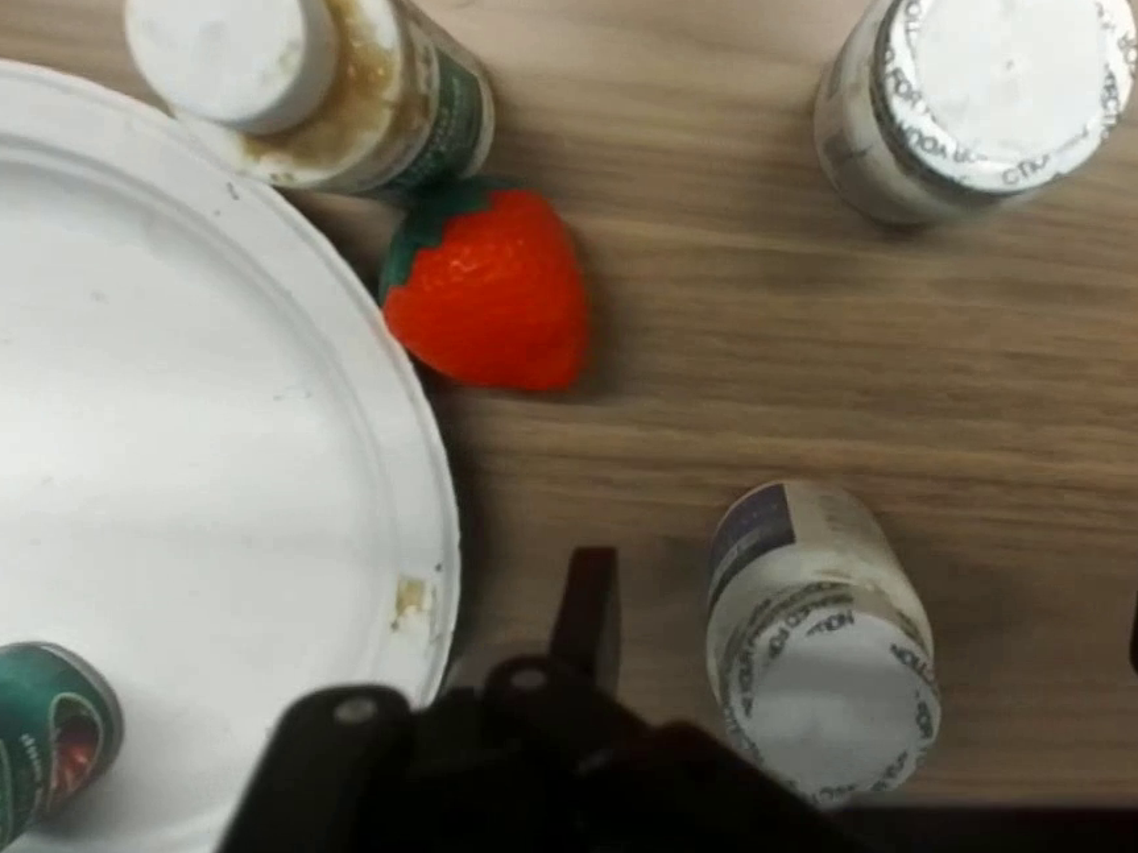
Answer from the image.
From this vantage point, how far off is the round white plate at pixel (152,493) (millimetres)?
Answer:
254 mm
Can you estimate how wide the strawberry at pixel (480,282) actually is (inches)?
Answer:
1.7 in
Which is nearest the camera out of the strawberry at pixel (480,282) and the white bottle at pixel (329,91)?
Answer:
the white bottle
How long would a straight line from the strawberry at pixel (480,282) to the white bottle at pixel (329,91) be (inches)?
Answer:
2.1 in
